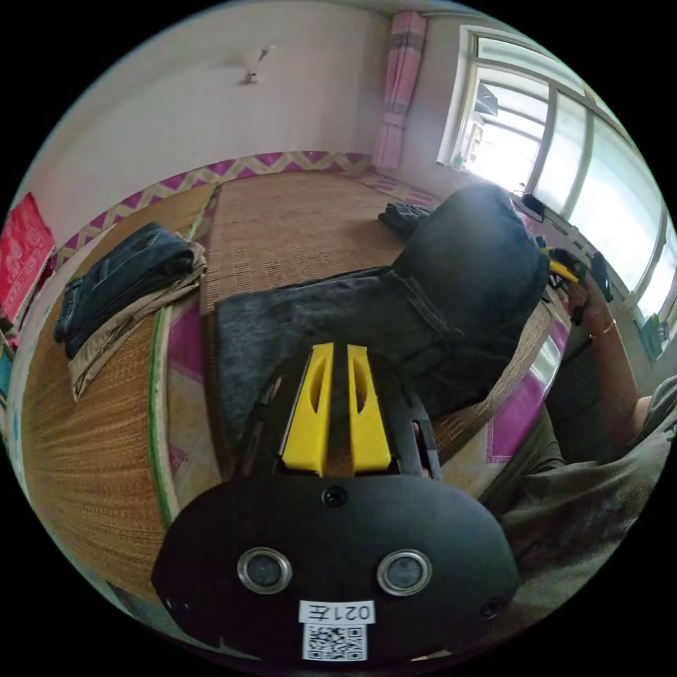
Say which is more distant from the camera: the point at (226, 231) or the point at (172, 276). Reply in plain English.
Depth comparison of the point at (226, 231) and the point at (172, 276): the farther is the point at (226, 231).
Which of the point at (232, 493) and the point at (221, 469) is the camera farther from? Reply in plain English.
Between the point at (232, 493) and the point at (221, 469), the one lying at greater depth is the point at (221, 469).
What distance is the point at (215, 209) from the camera at in mm? Reply in plain English.
The point at (215, 209) sits 736 mm from the camera.
What's the range from the camera to the point at (475, 436) in mm? Reply in plain English.
From the viewpoint of this photo, the point at (475, 436) is 264 mm away.
In three-dimensional space, how far apart are the point at (475, 436) and the point at (226, 231) in mm? Reply in plain English.
A straight line from the point at (475, 436) to the point at (226, 231) would be 887 mm long.
For the log: distance between the point at (232, 493) and the point at (234, 230) in mm? Reply in plain English.
The straight-line distance between the point at (232, 493) and the point at (234, 230) is 777 mm.
